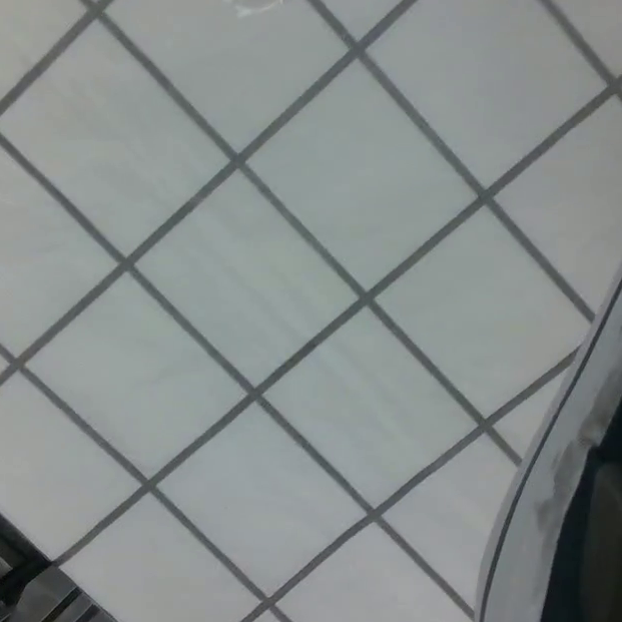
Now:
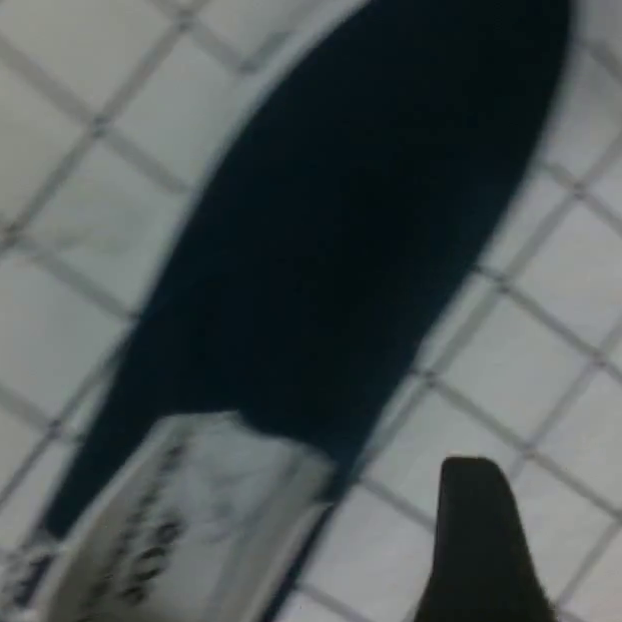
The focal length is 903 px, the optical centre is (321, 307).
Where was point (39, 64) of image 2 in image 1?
out of view
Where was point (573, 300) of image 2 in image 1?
out of view
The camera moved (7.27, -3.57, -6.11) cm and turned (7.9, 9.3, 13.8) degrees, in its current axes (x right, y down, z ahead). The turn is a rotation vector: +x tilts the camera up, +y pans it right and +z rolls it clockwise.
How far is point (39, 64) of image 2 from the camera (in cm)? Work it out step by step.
Match in image 1: out of view, so can't triangulate
Depth by eye ≈ 27.3 cm
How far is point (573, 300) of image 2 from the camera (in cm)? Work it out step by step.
Match in image 1: out of view, so can't triangulate
Depth by eye ≈ 31.4 cm
